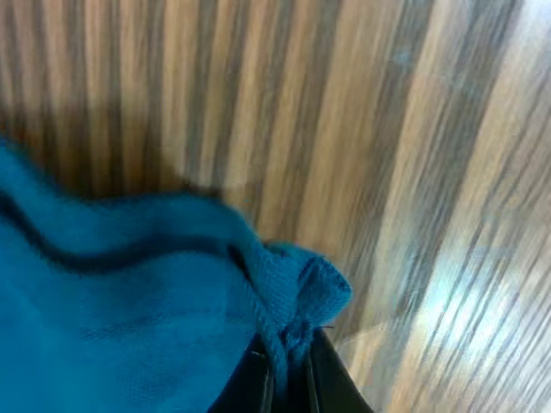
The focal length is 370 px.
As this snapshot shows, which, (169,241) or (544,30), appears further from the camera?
(169,241)

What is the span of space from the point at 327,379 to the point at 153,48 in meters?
0.071

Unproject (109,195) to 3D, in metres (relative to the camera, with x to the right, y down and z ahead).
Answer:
(-0.039, -0.003, 0.089)

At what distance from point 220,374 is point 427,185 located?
73 millimetres

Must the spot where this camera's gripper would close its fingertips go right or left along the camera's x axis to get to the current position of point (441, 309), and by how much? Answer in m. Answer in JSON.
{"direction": "right", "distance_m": 0.036}

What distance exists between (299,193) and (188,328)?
46 mm

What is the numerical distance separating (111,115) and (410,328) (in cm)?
8.7

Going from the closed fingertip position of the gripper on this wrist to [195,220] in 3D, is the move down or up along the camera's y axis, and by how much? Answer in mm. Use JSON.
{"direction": "up", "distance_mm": 31}

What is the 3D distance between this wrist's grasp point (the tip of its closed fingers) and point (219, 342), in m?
0.020

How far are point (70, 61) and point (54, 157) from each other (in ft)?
0.073

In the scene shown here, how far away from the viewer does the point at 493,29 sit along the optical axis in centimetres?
6.6

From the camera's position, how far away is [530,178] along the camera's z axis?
0.076 m

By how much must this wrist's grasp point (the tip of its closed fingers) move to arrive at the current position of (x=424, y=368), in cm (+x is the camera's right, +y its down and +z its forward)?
(3.5, 0.9, 0.3)

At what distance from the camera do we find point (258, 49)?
0.073 meters

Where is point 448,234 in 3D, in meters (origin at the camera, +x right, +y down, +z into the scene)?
(0.040, 0.006, 0.083)

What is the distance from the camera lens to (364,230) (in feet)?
0.278

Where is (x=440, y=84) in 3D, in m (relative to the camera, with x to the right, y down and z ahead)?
(0.032, -0.024, 0.071)

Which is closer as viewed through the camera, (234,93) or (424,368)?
(234,93)

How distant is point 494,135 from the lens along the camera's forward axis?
7.3 cm

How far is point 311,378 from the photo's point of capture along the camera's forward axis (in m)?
0.065

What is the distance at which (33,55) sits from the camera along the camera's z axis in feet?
0.259

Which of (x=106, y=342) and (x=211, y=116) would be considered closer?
(x=211, y=116)

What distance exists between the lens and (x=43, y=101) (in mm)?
83

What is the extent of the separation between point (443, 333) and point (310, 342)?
0.038 metres

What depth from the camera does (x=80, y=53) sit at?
0.254 feet
